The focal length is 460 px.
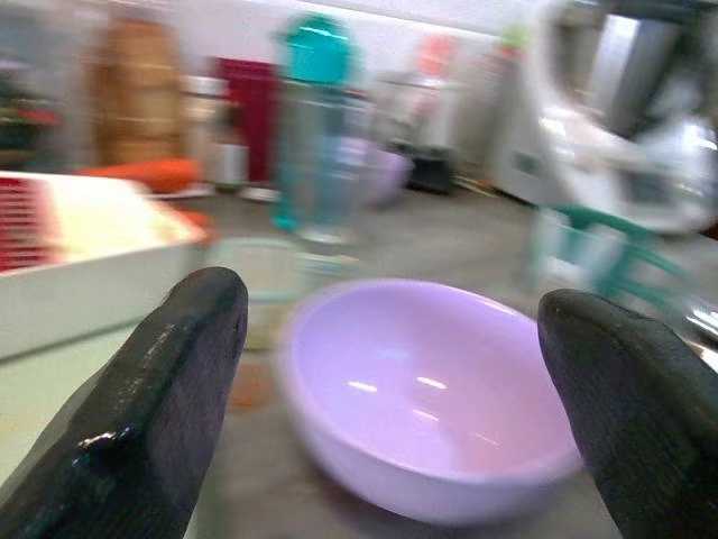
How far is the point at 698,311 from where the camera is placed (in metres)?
0.441

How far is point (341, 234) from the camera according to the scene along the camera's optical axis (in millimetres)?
421

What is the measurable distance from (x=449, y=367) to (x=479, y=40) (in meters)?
0.708

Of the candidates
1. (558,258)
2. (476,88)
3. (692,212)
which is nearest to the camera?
(558,258)

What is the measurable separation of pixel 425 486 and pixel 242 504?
9.2 centimetres

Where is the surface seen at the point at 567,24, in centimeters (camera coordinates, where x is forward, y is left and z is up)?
(66.9, -29.8, 36.3)

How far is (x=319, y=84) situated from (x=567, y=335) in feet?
1.270

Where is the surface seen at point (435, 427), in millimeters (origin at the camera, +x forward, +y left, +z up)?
(251, -39, -86)

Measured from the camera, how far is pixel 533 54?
2.155 ft

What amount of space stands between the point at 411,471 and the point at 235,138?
503 millimetres

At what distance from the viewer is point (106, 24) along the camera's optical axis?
502 mm

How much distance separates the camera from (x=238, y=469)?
22.1 cm

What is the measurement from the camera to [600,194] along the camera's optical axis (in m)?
0.606

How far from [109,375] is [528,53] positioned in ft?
2.432

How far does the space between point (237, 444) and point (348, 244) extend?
22.9cm

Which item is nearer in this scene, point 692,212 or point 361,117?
point 361,117

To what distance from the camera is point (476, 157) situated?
80.5 centimetres

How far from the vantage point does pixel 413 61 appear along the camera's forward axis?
758mm

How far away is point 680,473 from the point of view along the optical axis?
0.061m

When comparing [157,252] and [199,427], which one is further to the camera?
[157,252]

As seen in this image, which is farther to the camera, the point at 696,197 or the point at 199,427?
the point at 696,197

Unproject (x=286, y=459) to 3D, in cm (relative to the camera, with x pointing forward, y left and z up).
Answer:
(22.9, 3.9, -9.5)

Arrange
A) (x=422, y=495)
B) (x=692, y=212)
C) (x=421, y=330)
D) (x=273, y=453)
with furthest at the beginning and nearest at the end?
1. (x=692, y=212)
2. (x=421, y=330)
3. (x=273, y=453)
4. (x=422, y=495)
